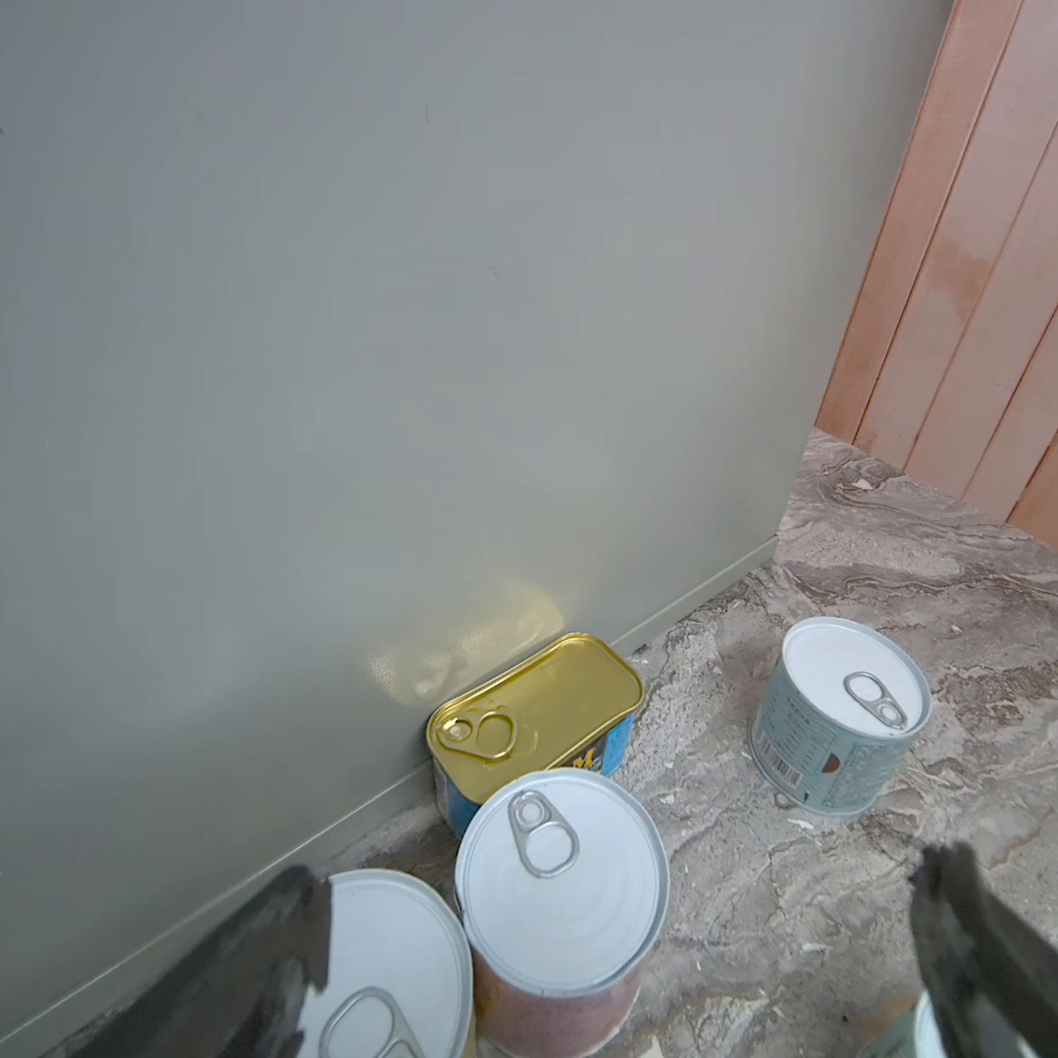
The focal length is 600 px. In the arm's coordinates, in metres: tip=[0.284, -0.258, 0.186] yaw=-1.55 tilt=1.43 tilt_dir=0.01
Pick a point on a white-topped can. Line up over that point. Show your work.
White-topped can: at (388, 970)
Going straight down, the gripper lands: below the image
Gap right in the image ≈ -0.056 m
Gap up in the image ≈ 0.033 m
Image right, in the arm's axes = (cos(yaw), sin(yaw)) = (cos(-1.55), sin(-1.55)) = (0.021, -1.000)
Image up, in the arm's axes = (-sin(yaw), cos(yaw)) = (1.000, 0.021)
Move = gap right × image right + gap up × image up = -0.056 × (0.021, -1.000) + 0.033 × (1.000, 0.021) = (0.032, 0.057) m
Target = tip + move = (0.284, -0.258) + (0.032, 0.057) = (0.316, -0.201) m
Distance to move = √(0.032² + 0.057²) = 0.065 m
Lined up to begin with (within 0.02 m)? 0.065 ≥ 0.02, so no
